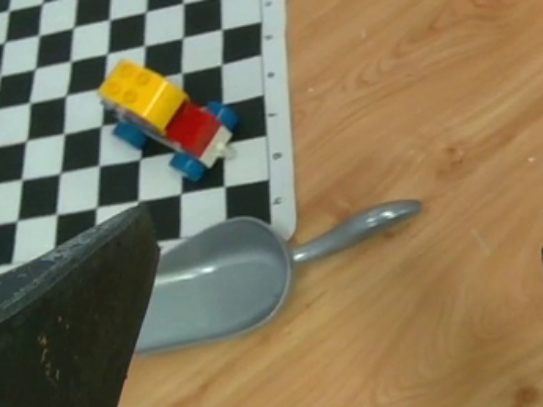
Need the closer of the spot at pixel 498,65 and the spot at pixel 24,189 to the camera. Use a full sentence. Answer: For the spot at pixel 498,65 versus the spot at pixel 24,189, closer to the camera is the spot at pixel 498,65.
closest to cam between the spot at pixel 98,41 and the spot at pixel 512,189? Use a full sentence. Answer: In this photo, of the spot at pixel 98,41 and the spot at pixel 512,189, the one closer to the camera is the spot at pixel 512,189.
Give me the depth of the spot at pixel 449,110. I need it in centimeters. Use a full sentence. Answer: The spot at pixel 449,110 lies at roughly 50.4 centimetres from the camera.
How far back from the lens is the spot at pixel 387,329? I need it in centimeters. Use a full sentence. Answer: The spot at pixel 387,329 is at a depth of 46.9 centimetres.
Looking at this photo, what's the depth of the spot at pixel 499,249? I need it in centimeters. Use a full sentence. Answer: From where the picture was taken, the spot at pixel 499,249 is about 46.0 centimetres away.
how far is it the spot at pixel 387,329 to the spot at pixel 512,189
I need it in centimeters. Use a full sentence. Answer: Measured in 3D, the distance from the spot at pixel 387,329 to the spot at pixel 512,189 is 13.2 centimetres.
